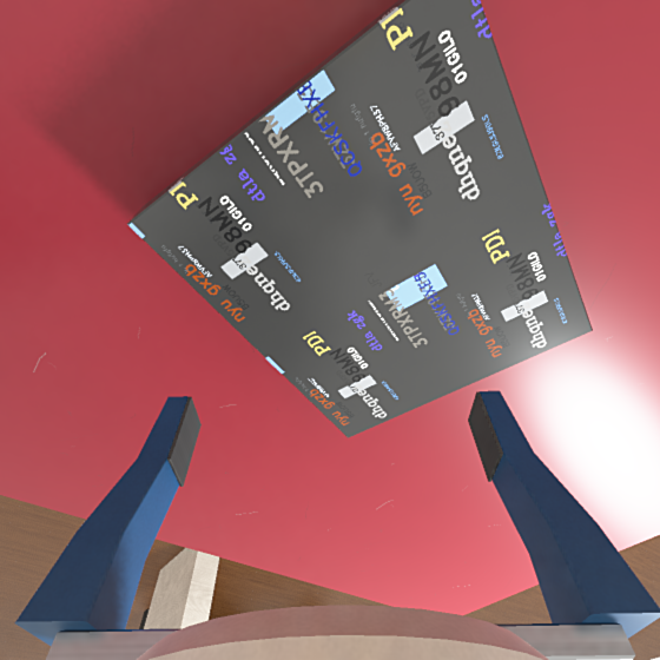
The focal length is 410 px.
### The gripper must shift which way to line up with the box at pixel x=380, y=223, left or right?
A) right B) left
A

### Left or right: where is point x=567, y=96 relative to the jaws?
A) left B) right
B

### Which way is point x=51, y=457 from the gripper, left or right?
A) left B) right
A

